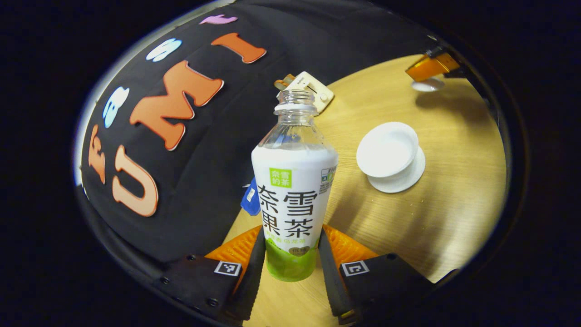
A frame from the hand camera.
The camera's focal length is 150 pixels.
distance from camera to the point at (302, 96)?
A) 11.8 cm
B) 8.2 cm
B)

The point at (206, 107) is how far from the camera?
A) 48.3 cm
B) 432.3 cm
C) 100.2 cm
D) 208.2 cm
A)

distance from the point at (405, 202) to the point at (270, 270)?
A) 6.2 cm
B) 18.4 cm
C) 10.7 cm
B)

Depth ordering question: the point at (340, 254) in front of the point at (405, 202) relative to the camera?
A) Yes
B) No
A)

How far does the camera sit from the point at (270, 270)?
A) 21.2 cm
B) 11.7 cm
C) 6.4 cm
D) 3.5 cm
B)

